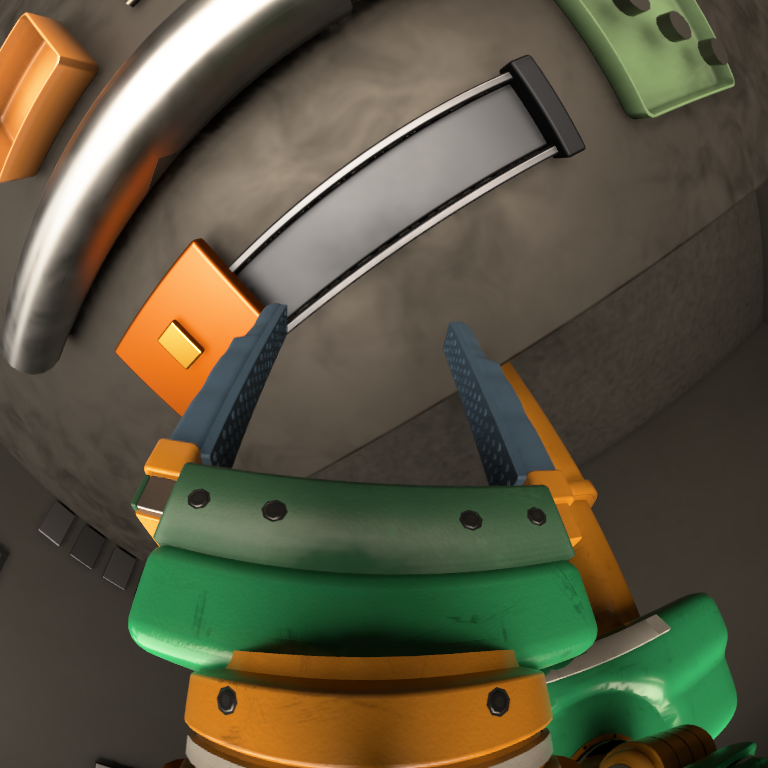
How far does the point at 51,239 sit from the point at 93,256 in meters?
0.039

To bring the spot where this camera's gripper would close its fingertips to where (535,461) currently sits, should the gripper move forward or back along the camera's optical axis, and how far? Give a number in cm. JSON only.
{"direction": "back", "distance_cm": 7.8}

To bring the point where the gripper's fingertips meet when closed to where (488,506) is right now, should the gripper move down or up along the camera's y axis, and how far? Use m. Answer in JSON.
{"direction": "down", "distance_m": 0.054}

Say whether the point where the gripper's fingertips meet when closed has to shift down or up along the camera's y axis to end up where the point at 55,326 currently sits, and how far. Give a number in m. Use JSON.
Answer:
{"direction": "up", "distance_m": 0.020}

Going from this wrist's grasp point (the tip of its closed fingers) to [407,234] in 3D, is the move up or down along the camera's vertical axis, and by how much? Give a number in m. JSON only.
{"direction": "up", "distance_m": 0.072}

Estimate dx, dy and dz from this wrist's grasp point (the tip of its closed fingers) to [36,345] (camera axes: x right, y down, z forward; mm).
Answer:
(-300, -5, 14)

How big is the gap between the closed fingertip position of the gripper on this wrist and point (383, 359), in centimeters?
11.8

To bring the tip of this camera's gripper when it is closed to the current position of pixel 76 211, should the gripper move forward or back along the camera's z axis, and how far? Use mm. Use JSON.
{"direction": "back", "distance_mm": 38}

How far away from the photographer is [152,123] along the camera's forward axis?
0.375 ft

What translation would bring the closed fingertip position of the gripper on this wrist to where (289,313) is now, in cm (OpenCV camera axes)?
(-6.5, -2.6, 8.2)

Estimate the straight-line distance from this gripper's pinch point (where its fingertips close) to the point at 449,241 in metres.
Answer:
0.116

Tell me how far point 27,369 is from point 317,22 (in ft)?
1.214

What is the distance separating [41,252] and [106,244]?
2.13 inches

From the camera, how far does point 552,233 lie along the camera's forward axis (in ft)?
0.737

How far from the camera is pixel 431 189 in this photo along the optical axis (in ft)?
0.661

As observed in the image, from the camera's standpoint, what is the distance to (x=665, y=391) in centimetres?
140.8

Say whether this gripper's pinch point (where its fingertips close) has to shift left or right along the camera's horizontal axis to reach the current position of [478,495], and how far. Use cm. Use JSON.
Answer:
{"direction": "right", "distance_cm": 2.8}

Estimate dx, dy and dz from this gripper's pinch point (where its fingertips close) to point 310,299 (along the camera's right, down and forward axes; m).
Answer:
(-0.047, -0.035, 0.078)

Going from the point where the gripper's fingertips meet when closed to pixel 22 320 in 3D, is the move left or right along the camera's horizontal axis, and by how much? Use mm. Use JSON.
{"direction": "left", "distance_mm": 292}

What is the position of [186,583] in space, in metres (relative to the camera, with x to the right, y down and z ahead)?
(-0.031, 0.031, 0.039)
